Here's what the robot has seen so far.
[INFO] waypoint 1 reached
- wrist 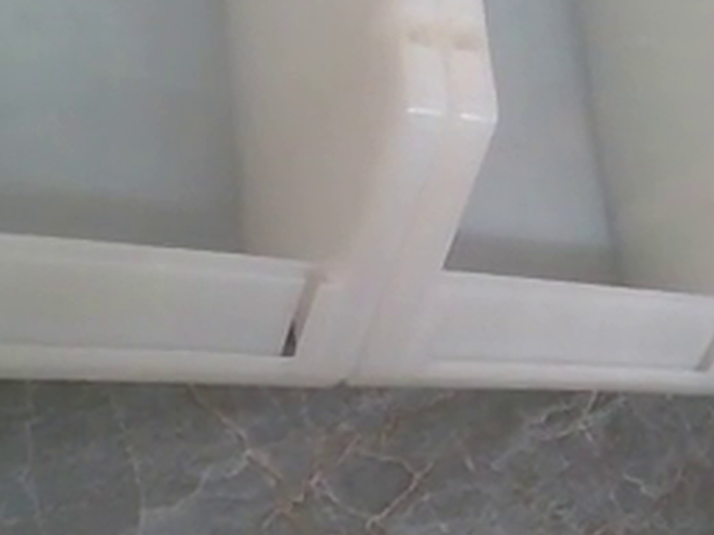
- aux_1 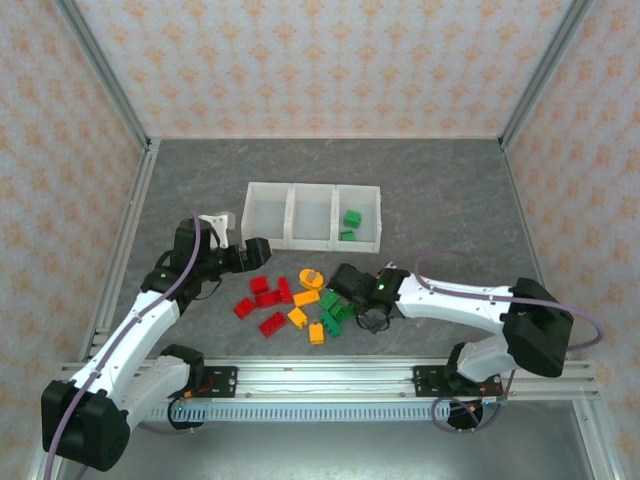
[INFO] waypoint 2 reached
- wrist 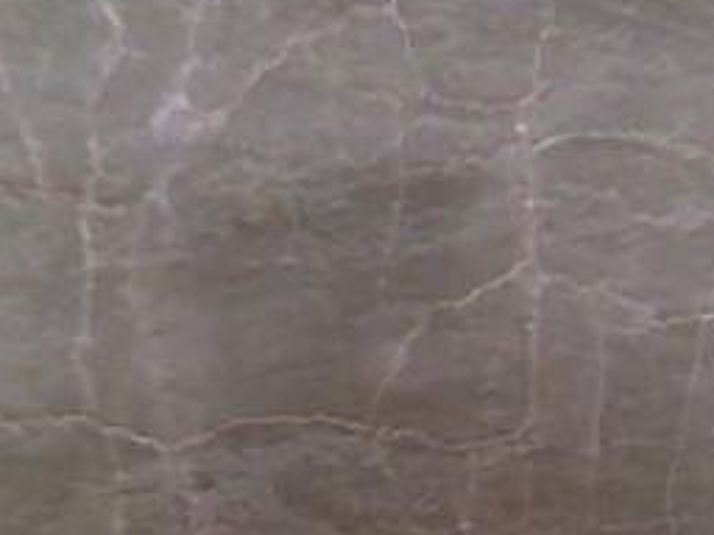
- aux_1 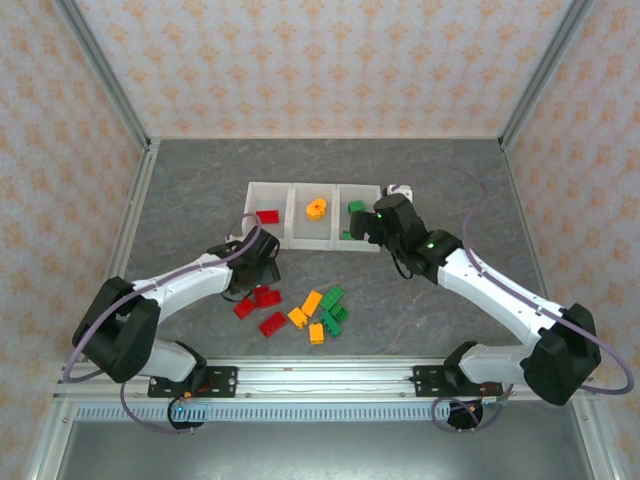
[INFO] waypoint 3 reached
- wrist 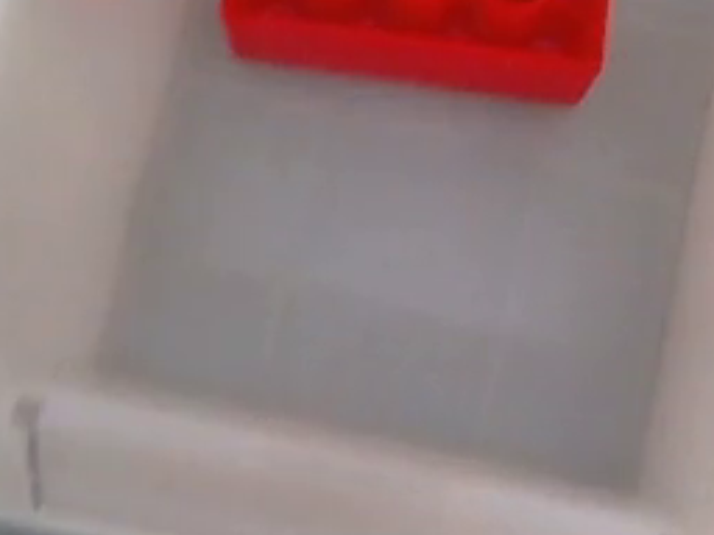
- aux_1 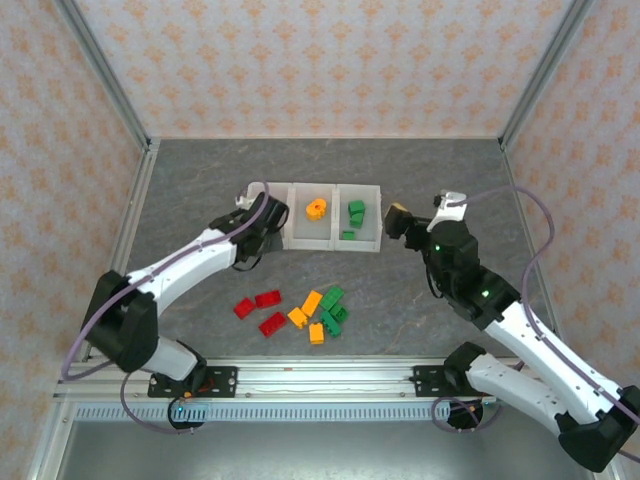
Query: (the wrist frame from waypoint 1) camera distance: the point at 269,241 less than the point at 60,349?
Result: no
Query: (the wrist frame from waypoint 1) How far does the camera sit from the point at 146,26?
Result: about 10.9 in
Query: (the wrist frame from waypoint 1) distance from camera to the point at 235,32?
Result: about 11.2 in
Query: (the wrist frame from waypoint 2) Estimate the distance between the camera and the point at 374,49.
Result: about 4.5 in
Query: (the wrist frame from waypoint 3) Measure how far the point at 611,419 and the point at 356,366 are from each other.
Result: about 1.9 in
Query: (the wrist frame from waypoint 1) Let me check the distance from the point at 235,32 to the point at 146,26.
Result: about 0.9 in
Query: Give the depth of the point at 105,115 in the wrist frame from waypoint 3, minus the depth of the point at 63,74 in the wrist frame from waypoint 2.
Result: 2.4 in
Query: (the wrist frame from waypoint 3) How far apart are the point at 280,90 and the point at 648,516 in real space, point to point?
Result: about 4.1 in
